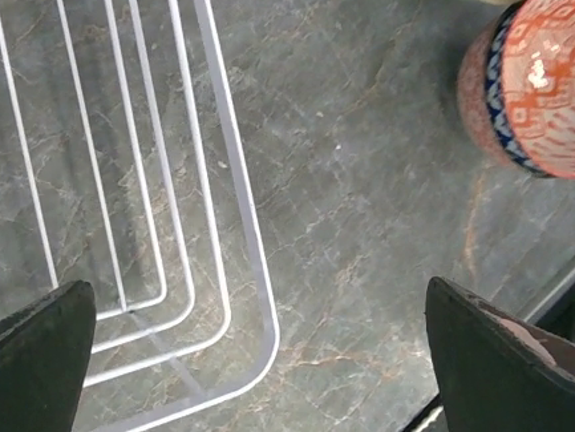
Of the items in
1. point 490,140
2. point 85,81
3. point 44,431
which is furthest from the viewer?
point 490,140

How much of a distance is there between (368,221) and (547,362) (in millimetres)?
289

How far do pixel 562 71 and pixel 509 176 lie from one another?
8.3 centimetres

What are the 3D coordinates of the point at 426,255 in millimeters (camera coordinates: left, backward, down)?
(-97, -405, 28)

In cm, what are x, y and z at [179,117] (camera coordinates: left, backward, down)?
(6.0, -31.7, -5.4)

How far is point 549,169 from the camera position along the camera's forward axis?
35.2 cm

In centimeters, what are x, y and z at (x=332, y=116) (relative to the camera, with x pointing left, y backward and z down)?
(-2.8, -36.4, -6.3)

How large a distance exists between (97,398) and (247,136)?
167mm

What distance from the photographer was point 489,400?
10.7 centimetres

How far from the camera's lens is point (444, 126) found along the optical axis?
408 mm

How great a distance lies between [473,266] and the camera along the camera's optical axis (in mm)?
426

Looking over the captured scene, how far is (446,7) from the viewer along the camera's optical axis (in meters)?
0.406

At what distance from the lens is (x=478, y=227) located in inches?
16.83

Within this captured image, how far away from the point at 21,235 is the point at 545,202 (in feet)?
1.253

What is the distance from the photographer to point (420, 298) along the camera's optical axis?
40.4 cm

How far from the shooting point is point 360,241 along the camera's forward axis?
0.377m

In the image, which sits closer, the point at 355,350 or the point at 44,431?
the point at 44,431

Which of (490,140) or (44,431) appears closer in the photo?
(44,431)

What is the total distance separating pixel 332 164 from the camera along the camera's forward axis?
0.365 m

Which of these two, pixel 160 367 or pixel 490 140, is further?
pixel 490 140

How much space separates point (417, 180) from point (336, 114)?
7.8cm

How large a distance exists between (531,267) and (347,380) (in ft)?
0.605

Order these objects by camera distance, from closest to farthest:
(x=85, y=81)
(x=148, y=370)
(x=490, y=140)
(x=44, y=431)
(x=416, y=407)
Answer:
1. (x=44, y=431)
2. (x=85, y=81)
3. (x=148, y=370)
4. (x=490, y=140)
5. (x=416, y=407)
